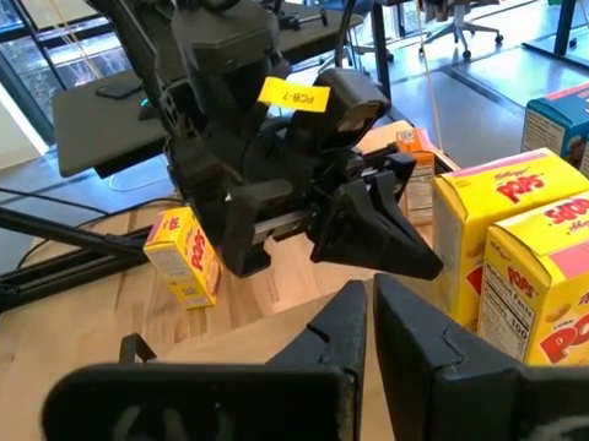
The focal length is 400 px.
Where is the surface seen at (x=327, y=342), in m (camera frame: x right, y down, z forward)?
(0.006, 0.020, 0.066)

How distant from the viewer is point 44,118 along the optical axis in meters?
3.473

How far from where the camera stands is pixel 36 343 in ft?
1.900

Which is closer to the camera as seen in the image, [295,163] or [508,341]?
[508,341]

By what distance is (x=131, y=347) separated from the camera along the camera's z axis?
29.9 centimetres

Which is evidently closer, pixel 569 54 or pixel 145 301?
pixel 145 301

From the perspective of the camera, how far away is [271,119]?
292mm

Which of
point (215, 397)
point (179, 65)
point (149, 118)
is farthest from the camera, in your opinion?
point (149, 118)

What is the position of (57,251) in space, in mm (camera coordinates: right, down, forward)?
(-414, 55, 734)

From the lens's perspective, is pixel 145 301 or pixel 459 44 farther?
pixel 459 44

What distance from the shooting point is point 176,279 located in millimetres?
523

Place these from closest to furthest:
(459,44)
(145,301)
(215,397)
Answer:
(215,397)
(145,301)
(459,44)

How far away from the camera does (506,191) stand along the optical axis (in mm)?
193

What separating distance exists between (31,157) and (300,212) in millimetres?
3881

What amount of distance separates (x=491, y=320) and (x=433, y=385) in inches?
7.15

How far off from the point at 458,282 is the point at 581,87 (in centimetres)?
17.0

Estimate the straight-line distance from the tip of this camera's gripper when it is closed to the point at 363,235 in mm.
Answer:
150

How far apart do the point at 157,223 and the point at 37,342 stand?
0.254m

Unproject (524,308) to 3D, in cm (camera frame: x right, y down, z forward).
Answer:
(10.6, 4.0, 17.4)

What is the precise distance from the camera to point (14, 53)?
10.578 feet

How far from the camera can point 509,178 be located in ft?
0.650

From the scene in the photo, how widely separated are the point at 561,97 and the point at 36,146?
394.4 cm

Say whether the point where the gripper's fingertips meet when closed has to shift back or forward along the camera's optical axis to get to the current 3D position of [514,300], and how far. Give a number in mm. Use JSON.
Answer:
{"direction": "forward", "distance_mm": 72}

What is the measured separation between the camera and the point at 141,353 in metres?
0.314

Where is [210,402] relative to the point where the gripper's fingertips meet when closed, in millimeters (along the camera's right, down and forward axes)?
(-28, -2, -71)

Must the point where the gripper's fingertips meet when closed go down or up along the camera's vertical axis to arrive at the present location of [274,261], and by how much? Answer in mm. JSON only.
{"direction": "down", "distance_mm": 42}

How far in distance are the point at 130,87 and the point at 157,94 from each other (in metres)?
0.821
